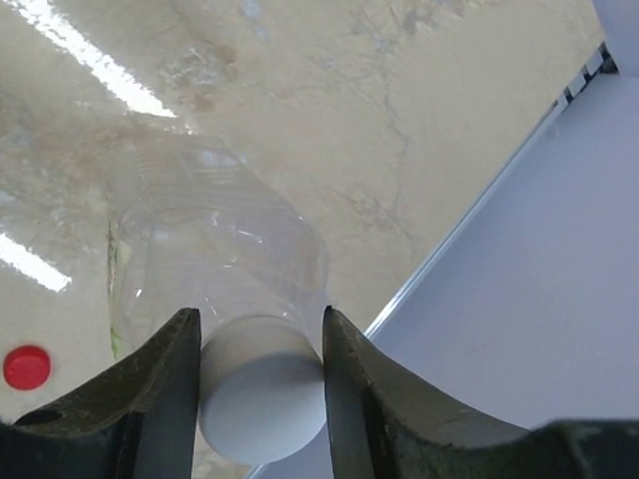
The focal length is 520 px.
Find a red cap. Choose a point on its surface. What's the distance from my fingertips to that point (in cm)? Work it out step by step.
Where the fingertips would meet: pixel (262, 315), depth ≈ 14.9 cm
Red cap: pixel (28, 363), depth ≈ 37.1 cm
Forward = object depth − fingertip depth = 37.1 − 14.9 = 22.2 cm
Right of the fingertips ≈ -17.1 cm
Down from the fingertips ≈ 6.1 cm
Straight-line distance = √(forward² + right² + down²) = √(22.2² + (-17.1)² + 6.1²) = 28.7 cm
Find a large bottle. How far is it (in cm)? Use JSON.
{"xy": [261, 327], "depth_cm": 13.6}
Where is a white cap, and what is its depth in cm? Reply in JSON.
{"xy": [263, 408], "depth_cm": 13.6}
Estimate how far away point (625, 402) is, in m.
0.380
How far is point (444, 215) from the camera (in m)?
0.505
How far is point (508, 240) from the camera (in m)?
0.521
